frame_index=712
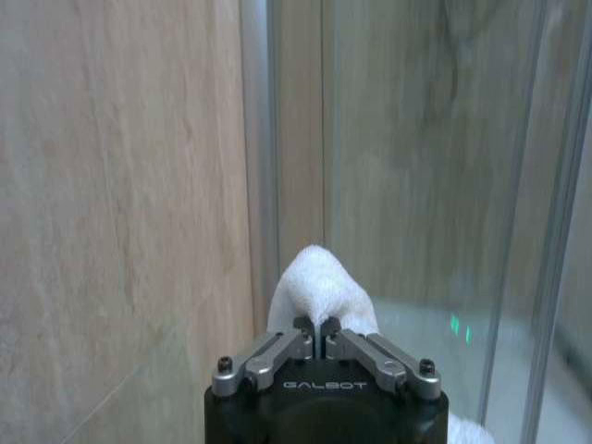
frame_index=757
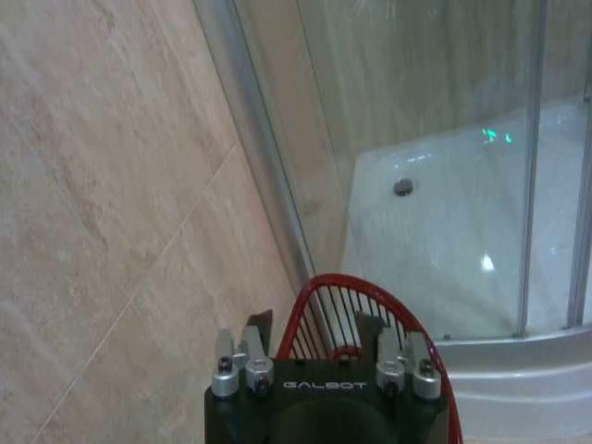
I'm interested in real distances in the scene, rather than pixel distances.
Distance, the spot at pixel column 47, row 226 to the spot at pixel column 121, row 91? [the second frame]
4.1 in
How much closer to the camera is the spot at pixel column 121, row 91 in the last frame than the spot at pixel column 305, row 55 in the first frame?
7.2 in
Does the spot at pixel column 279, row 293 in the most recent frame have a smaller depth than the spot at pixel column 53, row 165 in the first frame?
no
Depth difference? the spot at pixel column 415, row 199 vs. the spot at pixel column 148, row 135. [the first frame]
13.0 in
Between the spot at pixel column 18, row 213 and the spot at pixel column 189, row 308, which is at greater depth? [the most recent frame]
the spot at pixel column 189, row 308
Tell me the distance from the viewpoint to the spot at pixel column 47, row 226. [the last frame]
7.8 in
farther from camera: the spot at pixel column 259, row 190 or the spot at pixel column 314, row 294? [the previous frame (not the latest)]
the spot at pixel column 259, row 190
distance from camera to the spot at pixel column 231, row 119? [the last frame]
15.8 in
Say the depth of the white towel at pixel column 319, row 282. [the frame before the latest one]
7.5 in
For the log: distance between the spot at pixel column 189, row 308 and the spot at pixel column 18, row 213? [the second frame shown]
5.8 in
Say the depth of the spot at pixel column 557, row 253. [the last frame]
17.4 in
